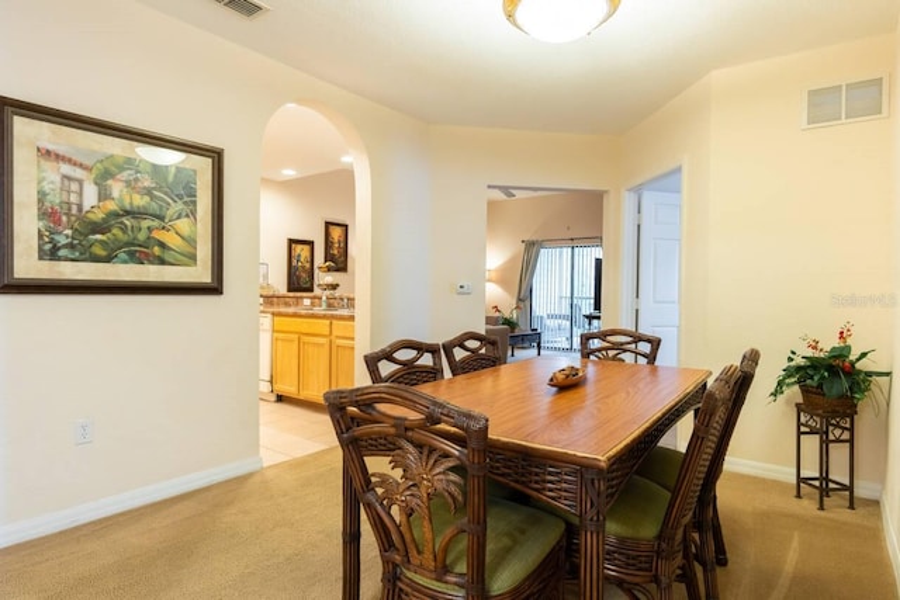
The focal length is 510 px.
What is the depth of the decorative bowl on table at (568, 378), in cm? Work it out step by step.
Edges: (547, 383), (585, 371)
Physical span: about 15.6 cm
Span in the image = sqrt((585 - 547)^2 + (383 - 371)^2) = 40 px
Distance from the camera = focal length * physical span / span in the image = 510 * 15.6 / 40 = 198.9 cm
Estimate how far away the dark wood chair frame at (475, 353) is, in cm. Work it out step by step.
Edges: (444, 357), (498, 343)
Physical span: about 28.9 cm
Span in the image = sqrt((498 - 444)^2 + (357 - 343)^2) = 56 px
Distance from the camera = focal length * physical span / span in the image = 510 * 28.9 / 56 = 263.2 cm
